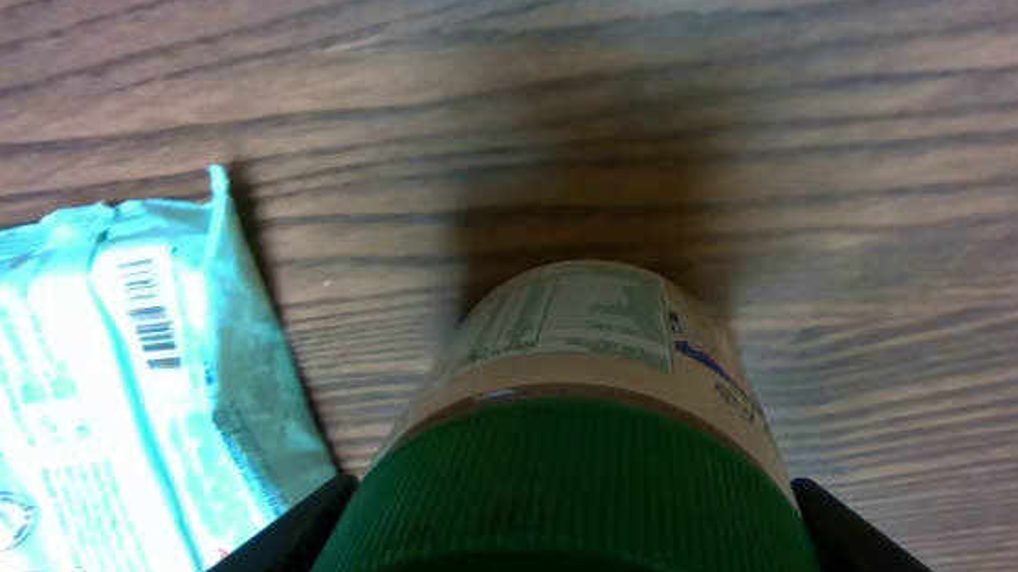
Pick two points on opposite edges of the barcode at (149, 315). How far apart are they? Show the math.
Actual span ≈ 2.3 cm
Endpoints: (135, 261), (163, 368)
Span in the image = √((163 − 135)² + (368 − 261)²) = 111 px
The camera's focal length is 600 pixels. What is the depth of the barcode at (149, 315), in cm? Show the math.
Depth = focal length × actual span ÷ span in the image = 600 × 2.3 ÷ 111 = 12.4 cm
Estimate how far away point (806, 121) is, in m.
0.117
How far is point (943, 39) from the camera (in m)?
0.111
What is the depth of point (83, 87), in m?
0.124
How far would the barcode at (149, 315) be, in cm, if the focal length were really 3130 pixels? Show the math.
Depth = focal length × actual span ÷ span in the image = 3130 × 2.3 ÷ 111 = 64.9 cm
